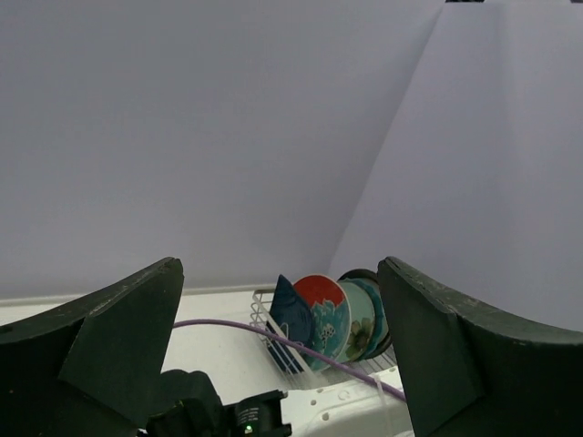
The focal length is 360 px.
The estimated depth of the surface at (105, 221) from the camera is 75.5 cm.
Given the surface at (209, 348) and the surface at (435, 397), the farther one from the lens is the surface at (209, 348).
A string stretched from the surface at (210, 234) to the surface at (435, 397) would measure 86.8 cm.
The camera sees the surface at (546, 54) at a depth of 77.9 cm.
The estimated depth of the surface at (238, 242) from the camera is 98.7 cm.
